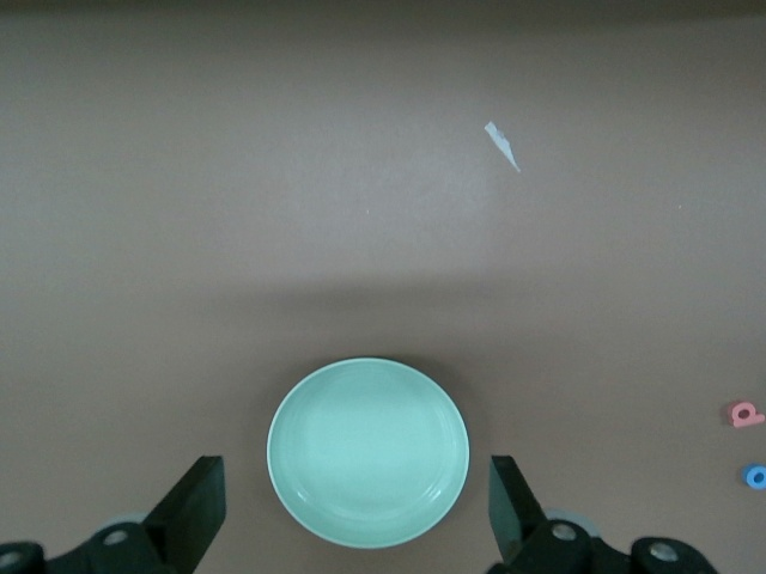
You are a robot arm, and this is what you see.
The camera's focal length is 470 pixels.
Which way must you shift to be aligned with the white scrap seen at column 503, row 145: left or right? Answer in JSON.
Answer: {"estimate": "right"}
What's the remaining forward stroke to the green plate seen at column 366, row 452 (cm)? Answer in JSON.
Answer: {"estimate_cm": 29.8}
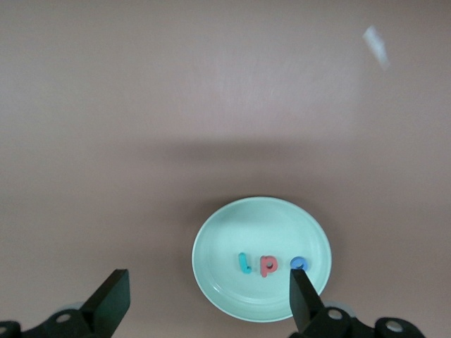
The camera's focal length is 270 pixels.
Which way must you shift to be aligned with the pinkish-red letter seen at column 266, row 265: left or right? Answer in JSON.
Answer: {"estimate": "right"}
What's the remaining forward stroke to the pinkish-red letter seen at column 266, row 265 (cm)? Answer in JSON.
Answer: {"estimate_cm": 23.8}
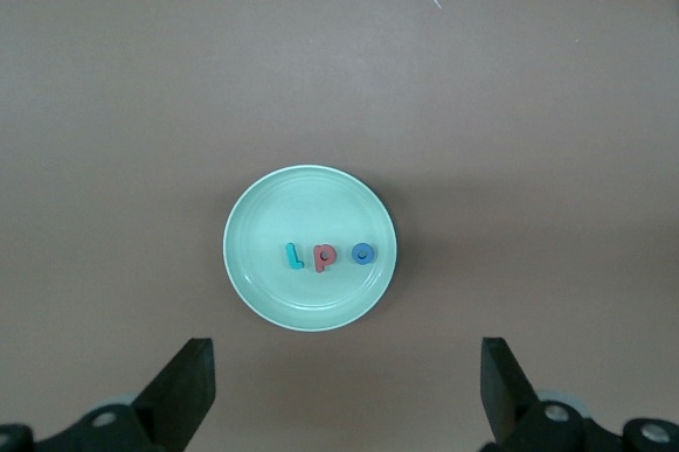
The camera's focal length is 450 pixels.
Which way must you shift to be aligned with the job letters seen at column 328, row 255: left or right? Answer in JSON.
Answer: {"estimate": "left"}
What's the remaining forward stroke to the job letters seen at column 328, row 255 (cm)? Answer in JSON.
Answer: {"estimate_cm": 36.5}
